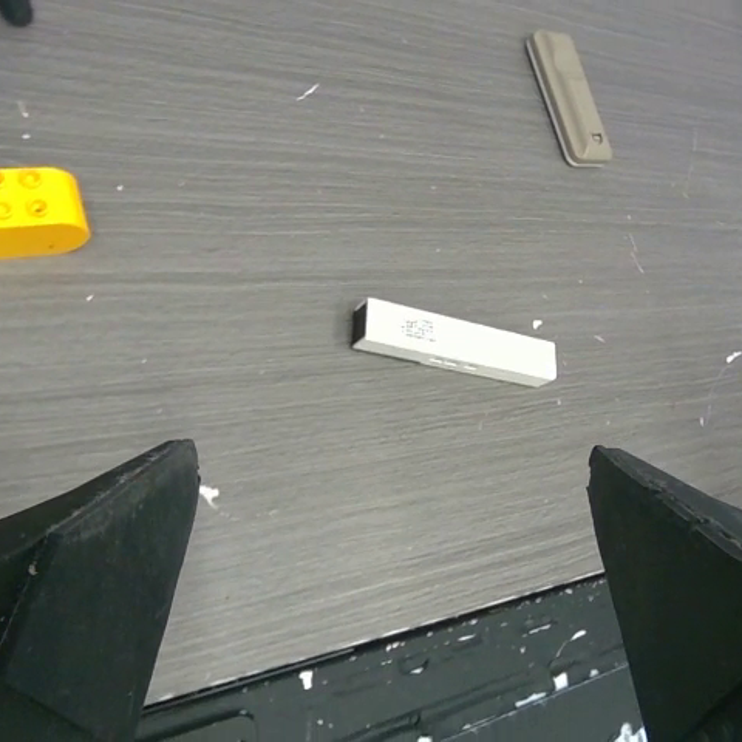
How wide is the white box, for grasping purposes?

0.034 m

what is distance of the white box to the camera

0.433 m

